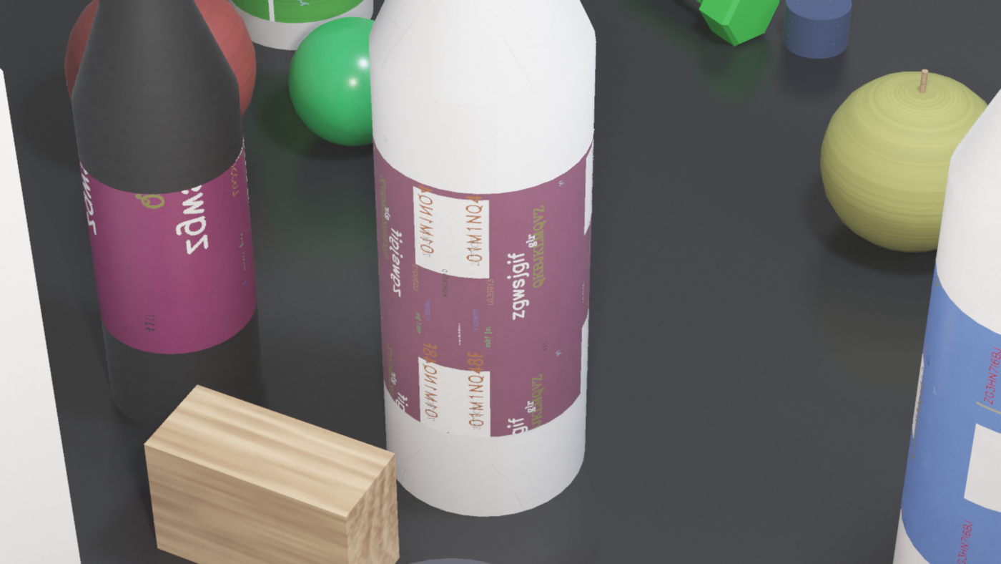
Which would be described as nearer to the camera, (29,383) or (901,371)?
(29,383)

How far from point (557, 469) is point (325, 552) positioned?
10.3 cm

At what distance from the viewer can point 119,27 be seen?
840mm

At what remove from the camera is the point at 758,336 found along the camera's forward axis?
98.3 centimetres

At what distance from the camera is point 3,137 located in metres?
0.647

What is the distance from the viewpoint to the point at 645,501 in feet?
2.985

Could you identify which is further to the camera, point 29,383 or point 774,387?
point 774,387

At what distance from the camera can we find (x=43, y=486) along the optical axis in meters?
0.725

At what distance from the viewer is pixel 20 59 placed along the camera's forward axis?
1139 mm

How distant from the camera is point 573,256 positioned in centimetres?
84.7

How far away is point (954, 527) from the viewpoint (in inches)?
31.88

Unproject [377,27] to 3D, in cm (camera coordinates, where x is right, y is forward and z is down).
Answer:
(-4.1, 80.9, -8.4)

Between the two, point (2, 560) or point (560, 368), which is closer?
point (2, 560)

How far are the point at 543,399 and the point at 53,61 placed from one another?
1.226ft

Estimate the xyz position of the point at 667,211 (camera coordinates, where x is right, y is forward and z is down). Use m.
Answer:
(0.072, 1.047, -0.030)

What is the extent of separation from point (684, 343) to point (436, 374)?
15.0 centimetres

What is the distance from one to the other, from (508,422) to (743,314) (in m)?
0.157
